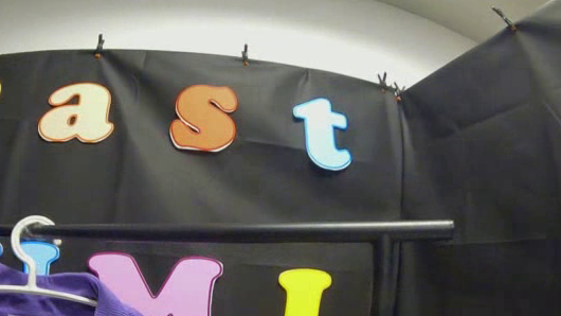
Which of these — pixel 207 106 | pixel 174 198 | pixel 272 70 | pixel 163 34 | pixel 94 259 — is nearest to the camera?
pixel 94 259

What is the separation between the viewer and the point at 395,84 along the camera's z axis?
4.381 ft

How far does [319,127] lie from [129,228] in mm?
869

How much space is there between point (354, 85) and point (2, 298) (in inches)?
49.33

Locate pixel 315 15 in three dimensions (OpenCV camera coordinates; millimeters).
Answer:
(236, -881, 1715)

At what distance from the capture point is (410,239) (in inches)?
9.83

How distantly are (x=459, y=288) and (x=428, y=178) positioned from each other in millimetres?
409

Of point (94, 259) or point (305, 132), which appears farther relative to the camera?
point (305, 132)

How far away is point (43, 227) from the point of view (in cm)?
29.0

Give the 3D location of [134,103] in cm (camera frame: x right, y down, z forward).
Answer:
(-41.4, -19.6, 92.8)

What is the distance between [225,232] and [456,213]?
0.870 metres

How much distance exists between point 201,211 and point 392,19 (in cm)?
187.7

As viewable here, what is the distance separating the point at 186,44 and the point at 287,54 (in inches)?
14.40

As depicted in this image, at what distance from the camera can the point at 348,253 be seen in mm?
956

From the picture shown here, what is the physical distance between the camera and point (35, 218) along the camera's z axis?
29.7 cm

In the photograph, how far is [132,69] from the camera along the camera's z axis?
38.25 inches

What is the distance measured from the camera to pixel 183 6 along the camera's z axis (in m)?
1.488

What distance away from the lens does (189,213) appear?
850mm

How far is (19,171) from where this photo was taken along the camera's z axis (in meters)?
0.730

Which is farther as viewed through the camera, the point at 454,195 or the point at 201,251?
the point at 454,195

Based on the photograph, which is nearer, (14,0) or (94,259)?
(94,259)

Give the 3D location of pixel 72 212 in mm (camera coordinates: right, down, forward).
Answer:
(-531, 145, 744)

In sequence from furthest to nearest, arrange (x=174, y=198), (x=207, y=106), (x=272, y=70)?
1. (x=272, y=70)
2. (x=207, y=106)
3. (x=174, y=198)
